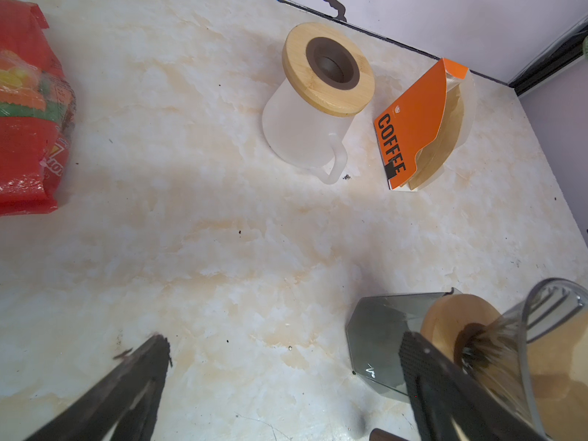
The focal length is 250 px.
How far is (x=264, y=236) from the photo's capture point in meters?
0.264

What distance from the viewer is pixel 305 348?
0.816 feet

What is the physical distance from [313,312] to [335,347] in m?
0.040

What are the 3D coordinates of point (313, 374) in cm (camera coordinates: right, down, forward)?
(1.8, 13.8, 24.5)

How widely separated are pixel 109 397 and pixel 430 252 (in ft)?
1.227

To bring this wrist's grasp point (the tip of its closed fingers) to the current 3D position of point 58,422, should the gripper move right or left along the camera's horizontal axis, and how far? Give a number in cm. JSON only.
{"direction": "left", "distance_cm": 4.9}

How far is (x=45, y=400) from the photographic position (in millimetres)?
167

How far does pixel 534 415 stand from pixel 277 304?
0.181 meters

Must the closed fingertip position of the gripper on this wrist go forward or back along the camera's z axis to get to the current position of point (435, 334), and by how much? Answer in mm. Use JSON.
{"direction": "forward", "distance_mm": 85}

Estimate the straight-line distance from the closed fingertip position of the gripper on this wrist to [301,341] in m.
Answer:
0.166

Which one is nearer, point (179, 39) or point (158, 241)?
point (158, 241)

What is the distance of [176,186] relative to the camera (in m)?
0.241

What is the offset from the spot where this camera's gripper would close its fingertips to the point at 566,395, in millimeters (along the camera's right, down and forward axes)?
(120, 23, 17)

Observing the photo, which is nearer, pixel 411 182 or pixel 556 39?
pixel 411 182

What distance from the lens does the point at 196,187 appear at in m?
0.249

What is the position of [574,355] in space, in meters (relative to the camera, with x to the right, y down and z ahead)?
(0.122, 0.055, 0.115)

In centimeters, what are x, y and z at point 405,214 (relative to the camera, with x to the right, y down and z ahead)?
(15.8, -0.9, 35.8)

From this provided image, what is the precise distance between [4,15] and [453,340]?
16.07 inches

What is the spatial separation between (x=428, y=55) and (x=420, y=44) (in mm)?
29

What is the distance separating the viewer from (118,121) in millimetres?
236

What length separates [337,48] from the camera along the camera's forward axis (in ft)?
0.812

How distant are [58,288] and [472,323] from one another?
31.9 cm

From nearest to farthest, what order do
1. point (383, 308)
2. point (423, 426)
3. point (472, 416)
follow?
point (472, 416), point (423, 426), point (383, 308)

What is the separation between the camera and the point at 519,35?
573 mm

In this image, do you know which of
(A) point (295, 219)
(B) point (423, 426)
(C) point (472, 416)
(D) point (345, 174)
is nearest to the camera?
(C) point (472, 416)

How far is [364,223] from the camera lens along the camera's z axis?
323 mm
